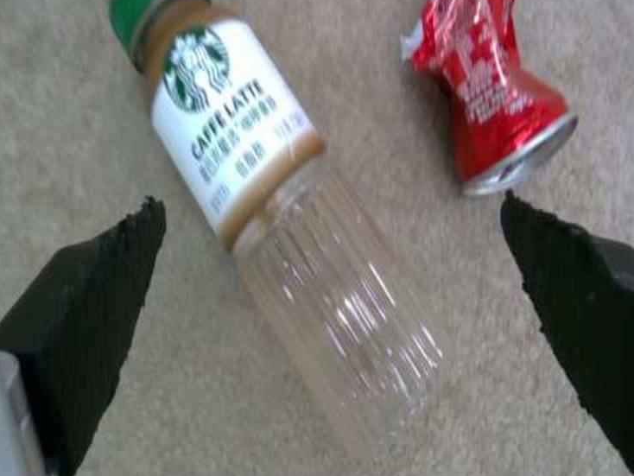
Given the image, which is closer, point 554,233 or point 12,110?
point 554,233

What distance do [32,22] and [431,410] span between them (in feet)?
0.75

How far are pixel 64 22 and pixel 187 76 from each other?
91mm

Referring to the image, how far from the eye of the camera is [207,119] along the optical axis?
14.4 cm

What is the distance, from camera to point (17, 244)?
168mm

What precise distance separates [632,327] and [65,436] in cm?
10.7

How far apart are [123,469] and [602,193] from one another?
268mm

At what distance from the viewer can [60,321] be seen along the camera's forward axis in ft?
0.24

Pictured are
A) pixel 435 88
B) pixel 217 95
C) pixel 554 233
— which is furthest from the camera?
pixel 435 88

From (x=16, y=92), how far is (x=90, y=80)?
0.03 meters

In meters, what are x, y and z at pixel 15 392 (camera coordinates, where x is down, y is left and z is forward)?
(0.019, 0.048, 0.066)

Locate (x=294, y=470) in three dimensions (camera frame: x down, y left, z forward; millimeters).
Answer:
(73, 10, 179)

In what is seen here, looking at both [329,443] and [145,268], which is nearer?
[145,268]

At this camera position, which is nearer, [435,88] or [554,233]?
[554,233]

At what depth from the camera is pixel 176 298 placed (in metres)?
0.18

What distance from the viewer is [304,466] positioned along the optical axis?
18.0cm

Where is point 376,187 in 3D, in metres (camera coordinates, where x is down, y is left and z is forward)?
(-0.019, -0.029, 0.211)

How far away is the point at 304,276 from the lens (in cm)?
18.6

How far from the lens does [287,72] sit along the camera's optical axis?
21.1 cm

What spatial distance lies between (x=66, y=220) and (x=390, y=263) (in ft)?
0.48

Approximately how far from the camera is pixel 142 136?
188 mm

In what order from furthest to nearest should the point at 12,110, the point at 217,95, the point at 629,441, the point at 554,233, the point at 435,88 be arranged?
1. the point at 435,88
2. the point at 12,110
3. the point at 217,95
4. the point at 554,233
5. the point at 629,441

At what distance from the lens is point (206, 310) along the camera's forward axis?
181 mm
